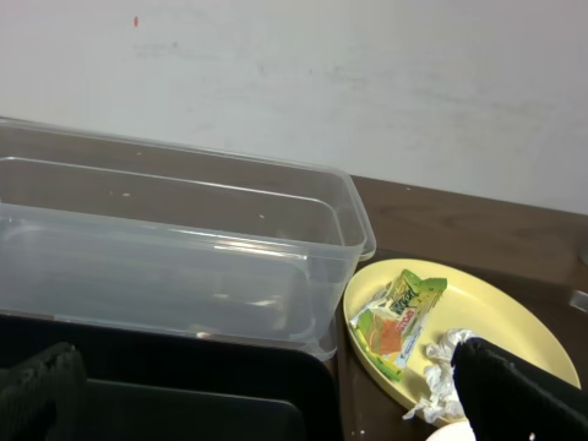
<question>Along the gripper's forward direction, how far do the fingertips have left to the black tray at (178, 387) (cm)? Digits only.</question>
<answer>11.7</answer>
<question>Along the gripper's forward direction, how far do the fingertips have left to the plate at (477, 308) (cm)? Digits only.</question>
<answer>22.7</answer>
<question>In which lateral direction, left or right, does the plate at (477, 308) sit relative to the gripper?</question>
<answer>right</answer>
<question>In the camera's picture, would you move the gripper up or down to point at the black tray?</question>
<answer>down</answer>
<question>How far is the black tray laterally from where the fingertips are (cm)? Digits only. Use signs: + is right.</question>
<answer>-5.8</answer>
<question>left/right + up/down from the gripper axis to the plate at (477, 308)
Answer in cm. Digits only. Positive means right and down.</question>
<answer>19.8, 16.4</answer>
